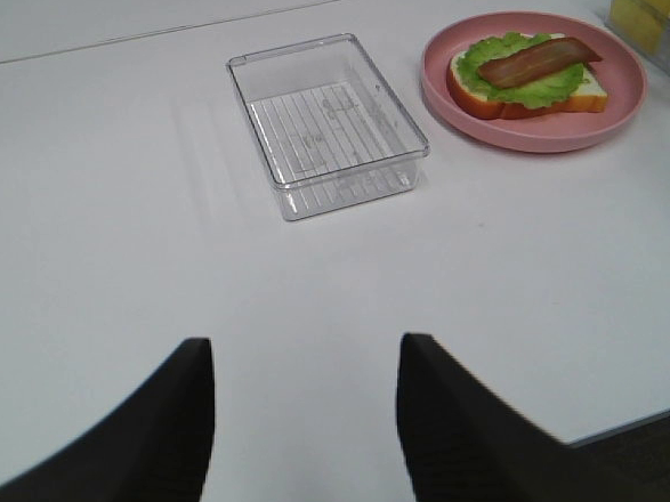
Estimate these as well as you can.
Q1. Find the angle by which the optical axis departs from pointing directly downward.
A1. Roughly 38°

